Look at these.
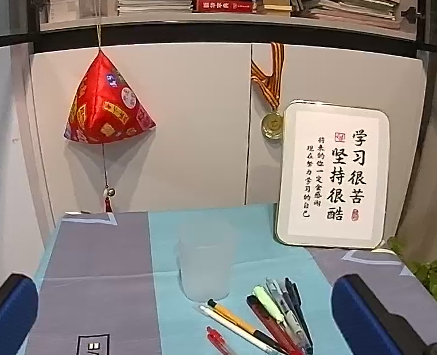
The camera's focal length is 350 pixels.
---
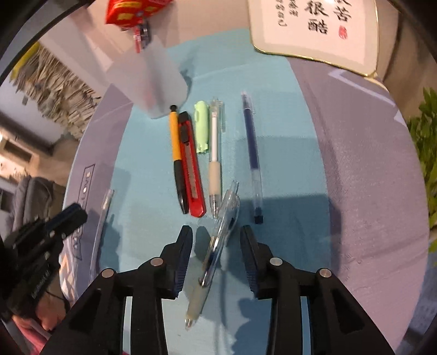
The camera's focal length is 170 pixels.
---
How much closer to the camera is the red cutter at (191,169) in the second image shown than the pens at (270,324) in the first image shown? 251mm
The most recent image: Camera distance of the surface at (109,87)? 328mm
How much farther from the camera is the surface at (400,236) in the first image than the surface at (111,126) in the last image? 889mm
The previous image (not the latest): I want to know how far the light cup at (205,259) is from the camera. 427mm
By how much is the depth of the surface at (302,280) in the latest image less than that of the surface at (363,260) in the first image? 475mm
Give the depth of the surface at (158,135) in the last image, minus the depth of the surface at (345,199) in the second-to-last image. -377mm
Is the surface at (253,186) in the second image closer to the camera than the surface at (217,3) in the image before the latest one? yes
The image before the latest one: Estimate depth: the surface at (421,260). 1033mm
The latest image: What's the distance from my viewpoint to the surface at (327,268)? 101mm
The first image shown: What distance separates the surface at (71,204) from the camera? 870mm
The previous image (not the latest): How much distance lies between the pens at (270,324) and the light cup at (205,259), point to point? 118mm
